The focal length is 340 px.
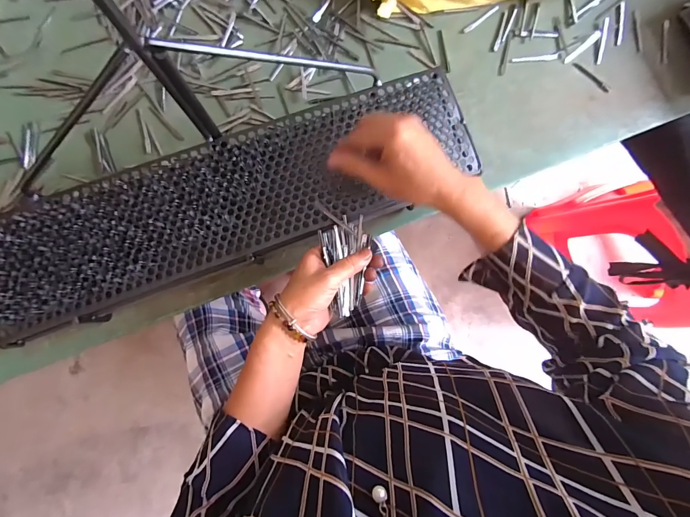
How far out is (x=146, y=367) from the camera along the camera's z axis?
1.121m

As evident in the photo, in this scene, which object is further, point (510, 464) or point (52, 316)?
point (52, 316)

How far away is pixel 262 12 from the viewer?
0.493 metres

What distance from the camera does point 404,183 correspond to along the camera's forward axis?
320 mm

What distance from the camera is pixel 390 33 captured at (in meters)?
0.502

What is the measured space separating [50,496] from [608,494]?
1467 mm

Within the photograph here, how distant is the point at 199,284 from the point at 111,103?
11.22 inches

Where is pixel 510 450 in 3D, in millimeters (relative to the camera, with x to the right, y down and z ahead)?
(115, 134, 237)

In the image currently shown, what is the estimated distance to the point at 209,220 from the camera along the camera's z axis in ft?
1.287

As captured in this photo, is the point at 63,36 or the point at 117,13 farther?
the point at 63,36

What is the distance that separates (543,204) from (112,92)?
118.6 centimetres

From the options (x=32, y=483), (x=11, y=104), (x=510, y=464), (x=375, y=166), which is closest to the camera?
(x=510, y=464)

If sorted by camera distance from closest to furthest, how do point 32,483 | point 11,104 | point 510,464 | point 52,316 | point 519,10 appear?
point 510,464 < point 52,316 < point 11,104 < point 519,10 < point 32,483

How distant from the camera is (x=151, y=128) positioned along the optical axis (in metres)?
0.475

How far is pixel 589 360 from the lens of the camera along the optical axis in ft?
0.990

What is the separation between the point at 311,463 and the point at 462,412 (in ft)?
0.413

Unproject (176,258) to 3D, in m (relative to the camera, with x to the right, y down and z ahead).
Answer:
(-0.192, 0.000, 0.388)

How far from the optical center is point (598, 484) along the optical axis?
8.05 inches

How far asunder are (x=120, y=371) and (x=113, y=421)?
0.150m

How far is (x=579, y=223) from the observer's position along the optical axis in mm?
894

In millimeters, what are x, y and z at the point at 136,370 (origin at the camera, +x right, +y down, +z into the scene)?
(-678, 365, 1108)

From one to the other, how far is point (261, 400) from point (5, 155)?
49.4 cm
